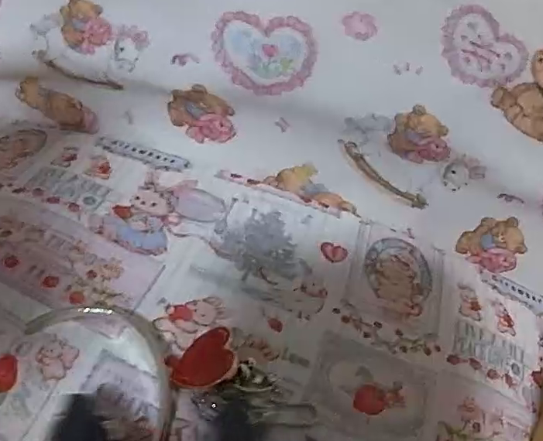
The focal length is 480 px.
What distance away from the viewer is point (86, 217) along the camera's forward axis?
0.17 m

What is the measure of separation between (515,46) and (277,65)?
8.2cm

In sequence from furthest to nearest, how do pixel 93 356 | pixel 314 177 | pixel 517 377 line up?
1. pixel 314 177
2. pixel 517 377
3. pixel 93 356

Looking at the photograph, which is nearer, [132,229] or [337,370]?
[337,370]

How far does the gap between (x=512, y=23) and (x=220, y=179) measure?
0.429ft

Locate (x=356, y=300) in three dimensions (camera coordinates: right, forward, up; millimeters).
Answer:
(31, 165, -27)

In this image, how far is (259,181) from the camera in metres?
0.20

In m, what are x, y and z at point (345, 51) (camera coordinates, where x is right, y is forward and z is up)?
(0.027, 0.152, 0.057)

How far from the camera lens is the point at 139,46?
0.17 metres

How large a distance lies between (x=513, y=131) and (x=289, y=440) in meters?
0.12

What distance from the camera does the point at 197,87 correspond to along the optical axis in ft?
0.58

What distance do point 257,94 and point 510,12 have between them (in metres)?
0.10

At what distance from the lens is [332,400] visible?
0.14 metres

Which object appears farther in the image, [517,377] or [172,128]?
[172,128]

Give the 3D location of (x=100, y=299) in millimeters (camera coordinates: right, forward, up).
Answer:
(-54, 143, -25)

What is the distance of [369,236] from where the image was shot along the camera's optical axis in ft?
0.62

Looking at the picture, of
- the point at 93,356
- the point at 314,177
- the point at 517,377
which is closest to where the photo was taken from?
the point at 93,356

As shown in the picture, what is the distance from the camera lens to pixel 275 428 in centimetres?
12.5

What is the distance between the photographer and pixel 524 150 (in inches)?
5.98

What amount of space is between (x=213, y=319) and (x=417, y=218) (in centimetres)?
9.7

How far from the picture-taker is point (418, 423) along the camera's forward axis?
13.4 centimetres

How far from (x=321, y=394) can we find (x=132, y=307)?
65mm

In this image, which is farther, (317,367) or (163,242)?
(163,242)
